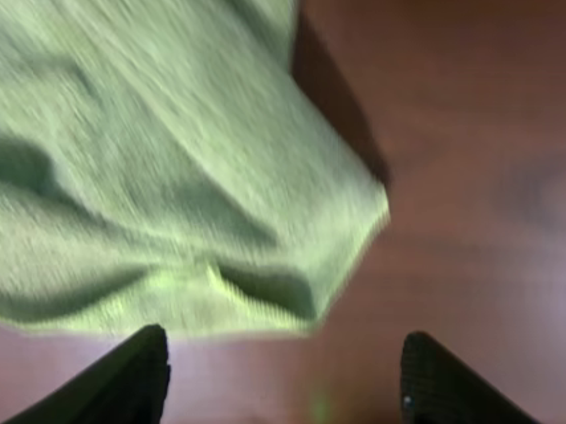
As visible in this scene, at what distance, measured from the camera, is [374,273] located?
223mm

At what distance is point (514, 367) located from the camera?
0.263 metres

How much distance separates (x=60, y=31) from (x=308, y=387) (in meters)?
0.215

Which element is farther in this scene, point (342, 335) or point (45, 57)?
point (342, 335)

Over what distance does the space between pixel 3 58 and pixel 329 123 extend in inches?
5.24

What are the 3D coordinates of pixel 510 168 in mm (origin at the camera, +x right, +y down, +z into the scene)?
(112, -21, 210)

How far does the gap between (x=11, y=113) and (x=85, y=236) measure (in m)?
0.060

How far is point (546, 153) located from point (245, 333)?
0.580 ft

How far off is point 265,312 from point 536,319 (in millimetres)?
160

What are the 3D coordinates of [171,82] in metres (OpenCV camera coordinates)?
(-0.046, -0.053, 0.175)

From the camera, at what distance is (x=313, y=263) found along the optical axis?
0.217 meters

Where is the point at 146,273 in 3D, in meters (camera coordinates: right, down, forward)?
(-0.065, 0.029, 0.205)

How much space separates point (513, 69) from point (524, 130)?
0.099 feet

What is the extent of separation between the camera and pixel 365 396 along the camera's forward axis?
0.257 metres

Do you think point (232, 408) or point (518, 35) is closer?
point (518, 35)

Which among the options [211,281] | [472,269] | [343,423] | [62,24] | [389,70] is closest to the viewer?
[62,24]

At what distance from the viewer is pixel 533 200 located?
0.716 feet

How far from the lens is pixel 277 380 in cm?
24.4

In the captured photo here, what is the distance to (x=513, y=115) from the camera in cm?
19.9

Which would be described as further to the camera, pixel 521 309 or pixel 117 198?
pixel 521 309

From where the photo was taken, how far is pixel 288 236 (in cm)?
20.9

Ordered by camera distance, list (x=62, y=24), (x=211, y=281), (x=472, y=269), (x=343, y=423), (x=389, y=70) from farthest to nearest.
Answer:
1. (x=343, y=423)
2. (x=472, y=269)
3. (x=211, y=281)
4. (x=389, y=70)
5. (x=62, y=24)

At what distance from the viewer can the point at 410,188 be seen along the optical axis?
20.7cm
